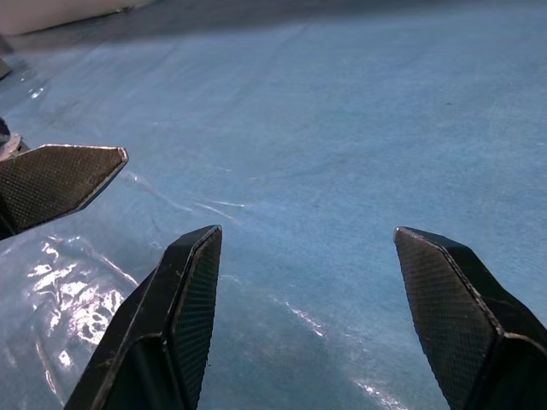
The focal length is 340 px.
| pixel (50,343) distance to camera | 190 millimeters |
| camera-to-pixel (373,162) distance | 205 millimeters |
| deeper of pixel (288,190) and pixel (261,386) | pixel (288,190) |
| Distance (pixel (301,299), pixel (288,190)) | 74 millimeters |
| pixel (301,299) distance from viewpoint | 158 millimeters |
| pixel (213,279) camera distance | 90 millimeters |
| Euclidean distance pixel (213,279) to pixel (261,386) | 75 millimeters |
